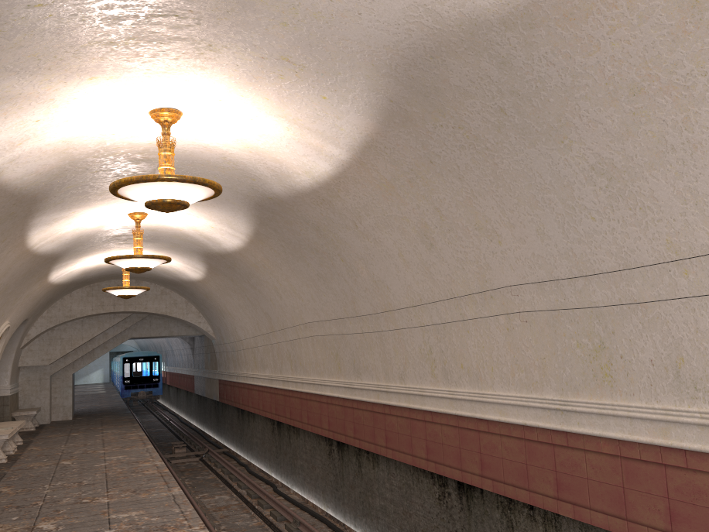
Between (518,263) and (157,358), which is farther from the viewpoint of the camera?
(157,358)

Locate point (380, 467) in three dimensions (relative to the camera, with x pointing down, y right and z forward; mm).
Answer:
(2738, 355, 9383)

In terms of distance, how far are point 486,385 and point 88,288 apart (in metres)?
15.7

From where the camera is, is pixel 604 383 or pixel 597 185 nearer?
pixel 597 185

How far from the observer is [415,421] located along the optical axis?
8101 mm

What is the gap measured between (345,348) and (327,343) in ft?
2.61

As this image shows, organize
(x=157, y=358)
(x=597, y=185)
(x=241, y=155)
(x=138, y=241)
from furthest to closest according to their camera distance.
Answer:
(x=157, y=358) > (x=138, y=241) > (x=241, y=155) > (x=597, y=185)

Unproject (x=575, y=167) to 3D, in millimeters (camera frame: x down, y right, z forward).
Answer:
(-653, 1468, 4516)

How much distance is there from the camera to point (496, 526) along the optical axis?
6.64 meters

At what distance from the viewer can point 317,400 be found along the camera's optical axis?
11716mm

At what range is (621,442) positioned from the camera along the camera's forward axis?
16.0ft

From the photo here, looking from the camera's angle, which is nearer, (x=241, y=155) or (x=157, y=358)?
(x=241, y=155)

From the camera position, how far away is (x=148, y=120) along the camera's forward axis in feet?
21.8

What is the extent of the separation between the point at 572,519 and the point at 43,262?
10238 millimetres

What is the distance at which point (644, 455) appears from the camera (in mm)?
4675

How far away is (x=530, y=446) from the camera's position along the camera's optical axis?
19.4 ft

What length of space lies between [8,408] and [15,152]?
13889 mm

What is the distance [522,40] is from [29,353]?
1902 cm

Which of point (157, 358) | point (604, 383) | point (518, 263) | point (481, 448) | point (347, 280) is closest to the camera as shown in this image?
point (604, 383)

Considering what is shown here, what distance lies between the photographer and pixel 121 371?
3719 centimetres

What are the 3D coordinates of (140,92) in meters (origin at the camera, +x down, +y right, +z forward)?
(-1.49, -1.84, 5.92)

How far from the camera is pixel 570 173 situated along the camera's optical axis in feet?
15.0

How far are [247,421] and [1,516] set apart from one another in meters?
9.81
